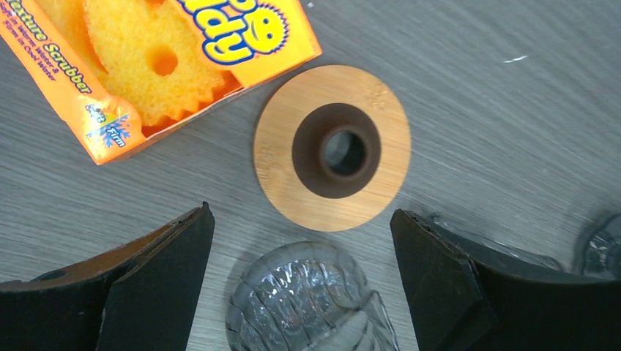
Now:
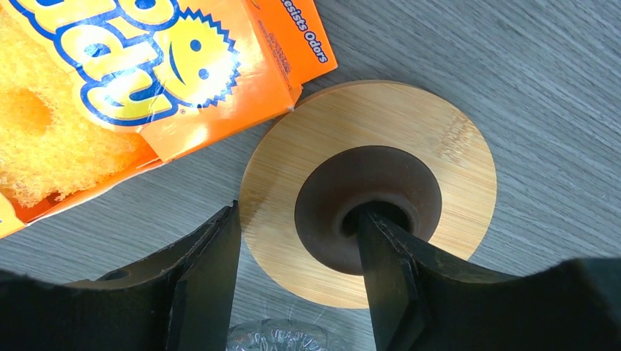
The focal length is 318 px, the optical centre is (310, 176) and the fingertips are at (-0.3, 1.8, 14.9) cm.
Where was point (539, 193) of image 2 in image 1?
[443, 130]
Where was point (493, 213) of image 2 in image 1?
[412, 142]
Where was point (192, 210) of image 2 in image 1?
[230, 159]
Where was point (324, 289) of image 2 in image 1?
[319, 216]
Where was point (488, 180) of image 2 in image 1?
[402, 120]
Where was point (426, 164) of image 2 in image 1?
[365, 112]
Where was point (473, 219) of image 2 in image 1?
[399, 146]
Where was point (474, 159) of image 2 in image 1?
[391, 106]
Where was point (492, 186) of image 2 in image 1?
[405, 123]
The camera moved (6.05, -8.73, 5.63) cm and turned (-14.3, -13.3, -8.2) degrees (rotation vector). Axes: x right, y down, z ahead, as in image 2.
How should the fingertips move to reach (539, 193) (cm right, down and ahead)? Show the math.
In image 1: (443, 130)
Lens distortion: small
With the camera's turn undone = (443, 130) rotated by (14.3, 13.3, 8.2) degrees = (568, 61)
Disparity in y = 61 - 193 = -132 px
Pixels from centre = 61 - 176 = -115 px
Depth = (focal length * move down - pixels from centre * move ahead) / disparity = (318 * (-8.73) - (-115) * 5.63) / (-132) = (-2776.14 - (-647.45)) / (-132) = -2128.69 / (-132) = 16.1 cm
Right of the camera: about 11.8 cm
Down from the camera: about 0.9 cm
From the fingertips = (right, down, depth) - fingertips = (11.8, 0.9, 16.1) - (-0.3, 1.8, 14.9) = (12.1, -0.9, 1.2) cm
Is that point where the fingertips would close? no
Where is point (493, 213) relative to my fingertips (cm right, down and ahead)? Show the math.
In image 1: (412, 142)
Lens distortion: small
With the camera's turn undone = (412, 142) rotated by (14.3, 13.3, 8.2) degrees = (522, 72)
Disparity in y = 72 - 213 = -141 px
Pixels from centre = 72 - 176 = -104 px
Depth = (focal length * move down - pixels from centre * move ahead) / disparity = (318 * (-8.73) - (-104) * 5.63) / (-141) = (-2776.14 - (-585.52)) / (-141) = -2190.62 / (-141) = 15.5 cm
Right of the camera = (x - centre x) * depth / focal length = (493 - 310) * 15.5 / 318 = 8.9 cm
Down from the camera = (y - centre y) * depth / focal length = (213 - 176) * 15.5 / 318 = 1.8 cm
From the fingertips = (right, down, depth) - fingertips = (8.9, 1.8, 15.5) - (-0.3, 1.8, 14.9) = (9.2, 0.0, 0.6) cm
Is that point where the fingertips would close? no
